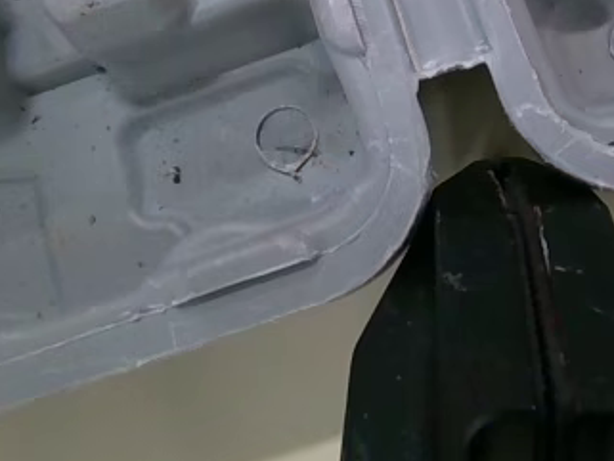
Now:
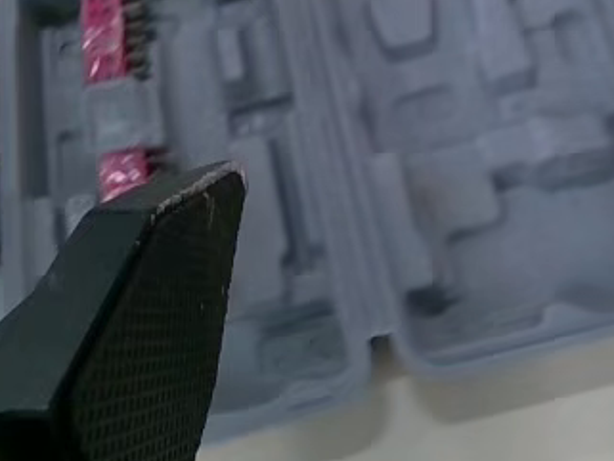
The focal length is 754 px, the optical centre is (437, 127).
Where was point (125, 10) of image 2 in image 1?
out of view
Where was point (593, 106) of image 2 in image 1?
out of view
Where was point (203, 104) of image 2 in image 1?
out of view
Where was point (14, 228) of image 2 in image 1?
out of view
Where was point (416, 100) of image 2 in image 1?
out of view
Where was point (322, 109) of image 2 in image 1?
out of view
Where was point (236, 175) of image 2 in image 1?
on the gripper
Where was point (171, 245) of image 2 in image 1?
on the gripper
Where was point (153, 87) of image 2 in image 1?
out of view
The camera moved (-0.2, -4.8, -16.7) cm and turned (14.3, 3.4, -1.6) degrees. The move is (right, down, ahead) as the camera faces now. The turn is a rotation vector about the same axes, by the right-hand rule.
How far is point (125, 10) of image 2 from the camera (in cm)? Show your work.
Match in image 1: out of view, so can't triangulate
Estimated depth ≈ 31.1 cm
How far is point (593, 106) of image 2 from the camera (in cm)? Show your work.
Match in image 1: out of view, so can't triangulate
Estimated depth ≈ 29.0 cm
